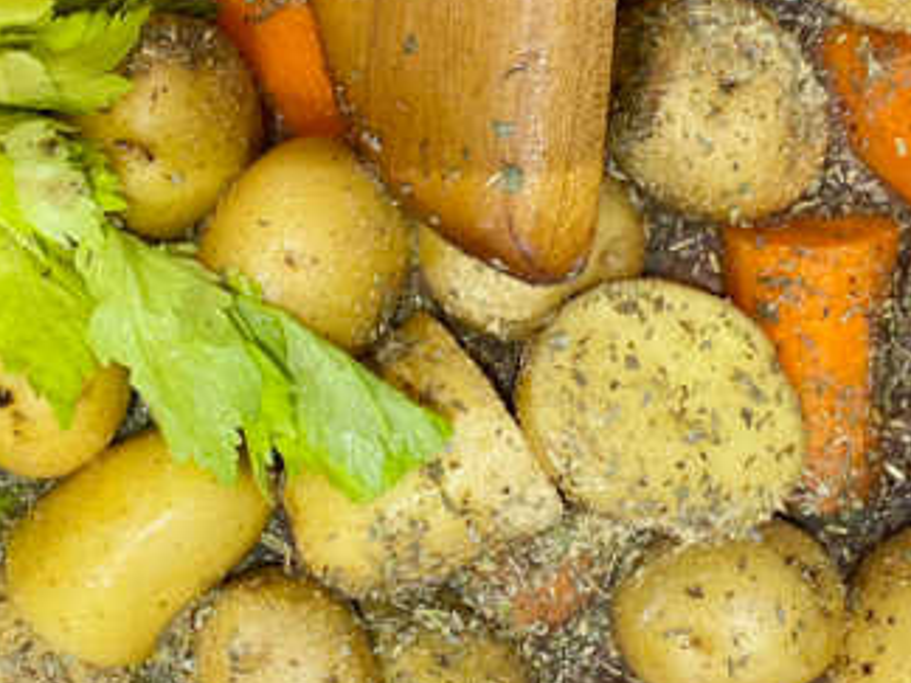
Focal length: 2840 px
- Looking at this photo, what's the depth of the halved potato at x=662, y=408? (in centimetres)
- 38.9 cm.
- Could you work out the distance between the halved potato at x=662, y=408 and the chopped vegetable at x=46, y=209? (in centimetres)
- 8.9 cm.
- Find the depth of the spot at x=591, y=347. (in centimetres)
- 39.1 cm.
